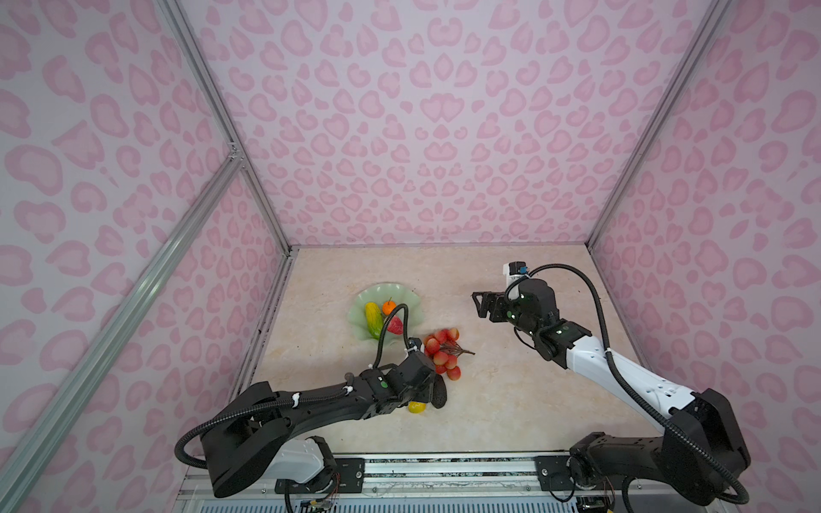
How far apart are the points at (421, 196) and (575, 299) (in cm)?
63.1
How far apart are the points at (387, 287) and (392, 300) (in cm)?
4.9
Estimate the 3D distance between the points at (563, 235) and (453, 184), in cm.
50.3
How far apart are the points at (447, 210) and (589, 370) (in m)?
0.75
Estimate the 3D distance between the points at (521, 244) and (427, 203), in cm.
41.5
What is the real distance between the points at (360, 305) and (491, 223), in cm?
57.1
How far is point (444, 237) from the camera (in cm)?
124.8
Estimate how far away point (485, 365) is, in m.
0.93
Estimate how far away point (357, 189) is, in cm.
108.2
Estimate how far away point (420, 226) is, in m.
1.20
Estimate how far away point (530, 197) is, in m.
1.11
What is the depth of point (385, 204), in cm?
112.4
